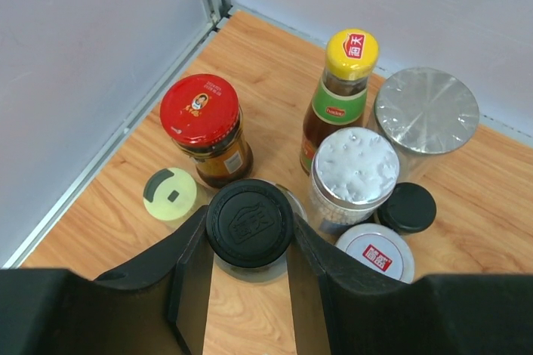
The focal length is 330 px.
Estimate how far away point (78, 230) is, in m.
0.384
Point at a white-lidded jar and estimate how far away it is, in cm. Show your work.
Position in the image: (355, 162)
Edges: (317, 150), (374, 209)
Size in the image = sqrt((374 - 317)^2 + (209 - 150)^2) = 82 px
Actual size ≈ 5.5 cm
Depth = focal length * actual size / size in the image = 330 * 5.5 / 82 = 22.1 cm
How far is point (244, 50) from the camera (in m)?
0.445
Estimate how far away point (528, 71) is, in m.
0.319
